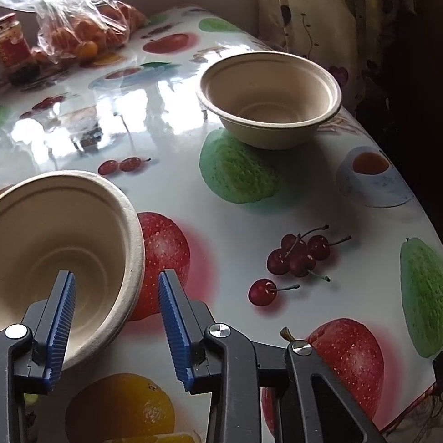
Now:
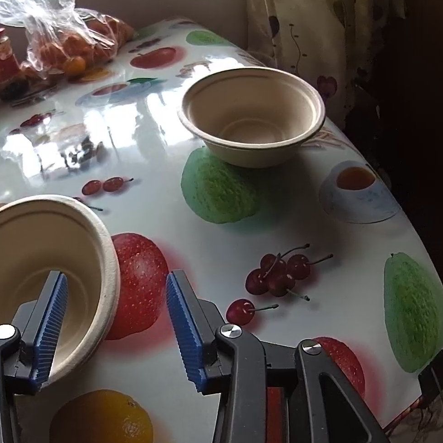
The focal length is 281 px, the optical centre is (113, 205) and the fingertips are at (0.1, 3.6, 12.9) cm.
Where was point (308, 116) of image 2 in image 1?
[324, 100]
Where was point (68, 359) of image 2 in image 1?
[87, 343]
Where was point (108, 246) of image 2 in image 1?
[133, 220]
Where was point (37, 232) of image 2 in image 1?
[54, 210]
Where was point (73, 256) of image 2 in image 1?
[92, 234]
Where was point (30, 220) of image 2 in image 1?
[47, 197]
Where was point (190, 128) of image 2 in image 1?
[209, 107]
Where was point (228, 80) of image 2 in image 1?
[245, 64]
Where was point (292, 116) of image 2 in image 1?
[307, 100]
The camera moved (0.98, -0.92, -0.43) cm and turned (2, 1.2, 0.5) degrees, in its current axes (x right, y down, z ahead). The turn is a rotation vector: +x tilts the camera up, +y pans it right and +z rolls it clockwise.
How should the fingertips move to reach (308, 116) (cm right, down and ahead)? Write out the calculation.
Match in image 1: (324, 100)
Lens distortion: too large to triangulate
Depth ≈ 18.9 cm
Right of the camera ≈ 16.7 cm
Down from the camera ≈ -7.6 cm
From the fingertips = (right, down, depth) - fingertips = (16.7, -7.6, 18.9) - (0.1, 3.6, 12.9) = (16.6, -11.2, 6.0) cm
Between the fingers? no
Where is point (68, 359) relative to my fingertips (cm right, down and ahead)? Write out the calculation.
Match in image 1: (87, 343)
Lens distortion: too large to triangulate
Depth ≈ 12.1 cm
Right of the camera ≈ -2.2 cm
Down from the camera ≈ 7.5 cm
From the fingertips = (right, down, depth) - fingertips = (-2.2, 7.5, 12.1) - (0.1, 3.6, 12.9) = (-2.3, 3.9, -0.8) cm
Between the fingers? no
